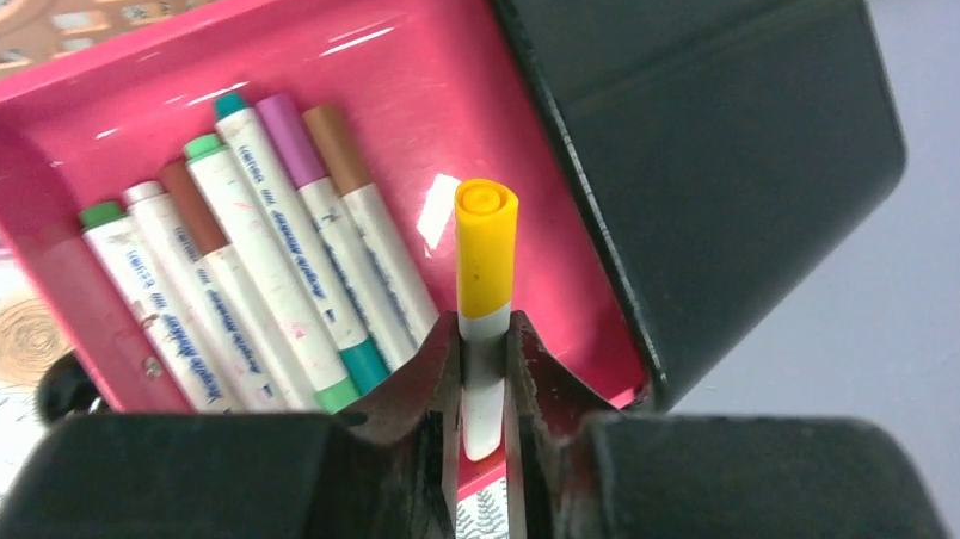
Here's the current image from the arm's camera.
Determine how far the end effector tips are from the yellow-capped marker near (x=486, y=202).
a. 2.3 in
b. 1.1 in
a
